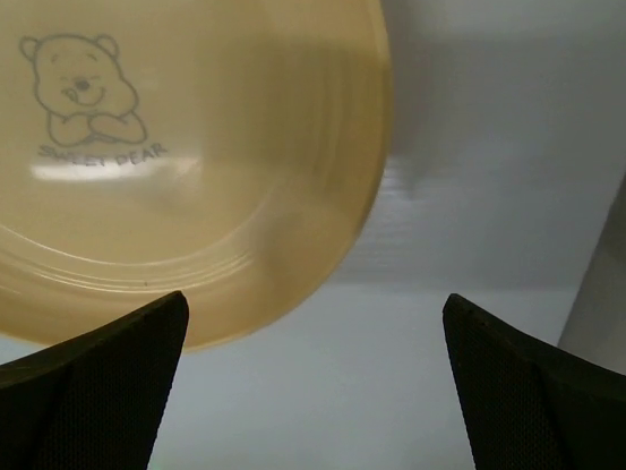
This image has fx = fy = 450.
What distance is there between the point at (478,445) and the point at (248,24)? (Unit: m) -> ~0.135 m
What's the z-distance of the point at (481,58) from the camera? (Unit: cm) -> The camera is 14.0 cm from the point at (481,58).
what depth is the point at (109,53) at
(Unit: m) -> It's about 0.141 m away.
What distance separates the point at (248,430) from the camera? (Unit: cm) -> Approximately 26.6 cm.
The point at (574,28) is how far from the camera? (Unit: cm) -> The point at (574,28) sits about 13.4 cm away.
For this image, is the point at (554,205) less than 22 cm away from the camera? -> Yep
